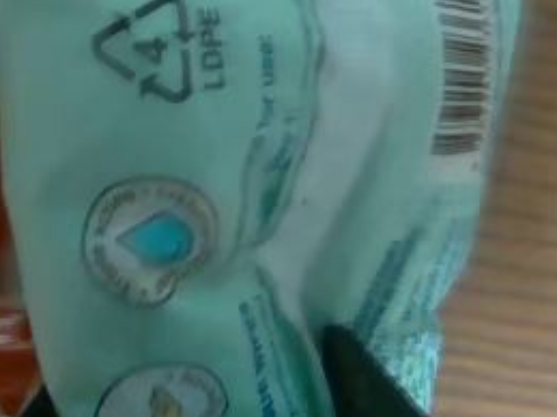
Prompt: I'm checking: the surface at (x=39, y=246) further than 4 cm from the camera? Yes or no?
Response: Yes

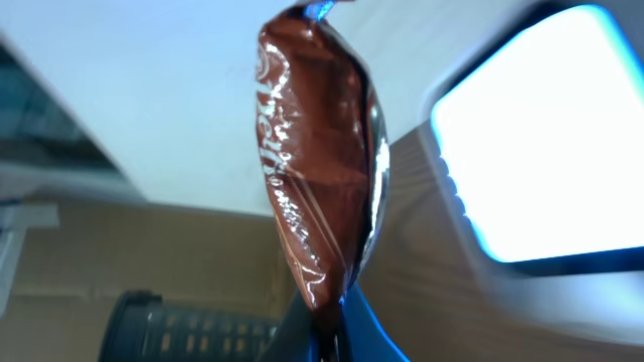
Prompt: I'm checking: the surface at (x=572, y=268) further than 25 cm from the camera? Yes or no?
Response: No

